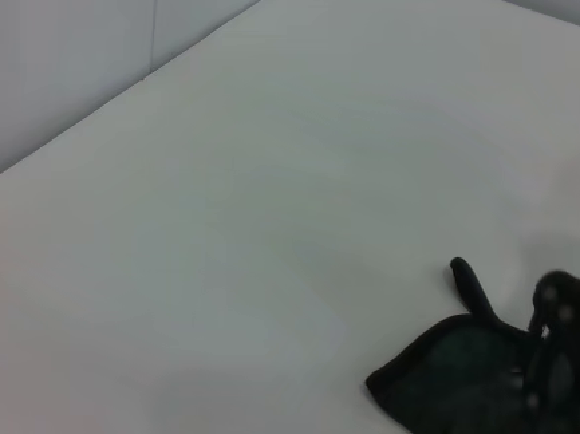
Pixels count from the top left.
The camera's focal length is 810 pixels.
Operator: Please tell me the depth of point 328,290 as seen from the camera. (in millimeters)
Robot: 478 mm
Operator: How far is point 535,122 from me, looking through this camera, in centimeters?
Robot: 67.4 cm
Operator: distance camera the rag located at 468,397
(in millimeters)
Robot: 408 mm
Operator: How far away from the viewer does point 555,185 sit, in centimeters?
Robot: 60.8 cm
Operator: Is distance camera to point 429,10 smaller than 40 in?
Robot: yes
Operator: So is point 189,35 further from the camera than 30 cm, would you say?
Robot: yes
